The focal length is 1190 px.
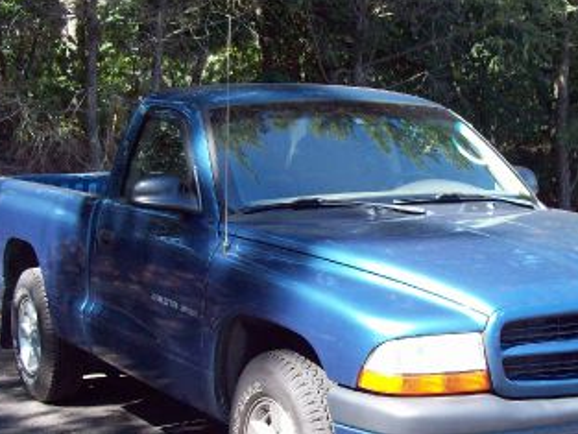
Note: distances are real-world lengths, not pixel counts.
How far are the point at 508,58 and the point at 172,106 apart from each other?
29.8 feet

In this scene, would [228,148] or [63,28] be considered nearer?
[228,148]

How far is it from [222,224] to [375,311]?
1202mm

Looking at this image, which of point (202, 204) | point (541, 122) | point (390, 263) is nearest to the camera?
point (390, 263)

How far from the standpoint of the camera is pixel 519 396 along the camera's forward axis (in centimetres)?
408

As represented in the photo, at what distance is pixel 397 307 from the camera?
163 inches

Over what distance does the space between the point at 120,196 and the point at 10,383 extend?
2.14 meters

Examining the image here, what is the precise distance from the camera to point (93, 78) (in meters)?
12.3

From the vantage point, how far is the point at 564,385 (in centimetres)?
416

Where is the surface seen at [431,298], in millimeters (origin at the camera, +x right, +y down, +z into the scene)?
(500, 286, 4158)

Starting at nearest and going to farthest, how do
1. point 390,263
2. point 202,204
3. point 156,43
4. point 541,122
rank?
point 390,263
point 202,204
point 156,43
point 541,122

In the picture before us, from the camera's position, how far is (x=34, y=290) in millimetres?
7038

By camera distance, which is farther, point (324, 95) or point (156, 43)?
point (156, 43)

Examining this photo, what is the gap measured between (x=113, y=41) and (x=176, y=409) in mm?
6509

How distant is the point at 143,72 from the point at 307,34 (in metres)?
2.13

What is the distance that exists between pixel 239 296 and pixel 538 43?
9.75 meters

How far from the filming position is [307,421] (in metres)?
4.32

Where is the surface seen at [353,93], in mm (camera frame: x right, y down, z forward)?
(334, -636, 6146)

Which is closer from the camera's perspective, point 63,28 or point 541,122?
point 63,28

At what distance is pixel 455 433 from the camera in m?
3.96

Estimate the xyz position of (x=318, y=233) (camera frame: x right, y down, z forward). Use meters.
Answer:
(0.12, 0.07, 4.79)

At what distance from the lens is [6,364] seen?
8.36 metres

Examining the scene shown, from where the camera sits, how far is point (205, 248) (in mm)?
5144
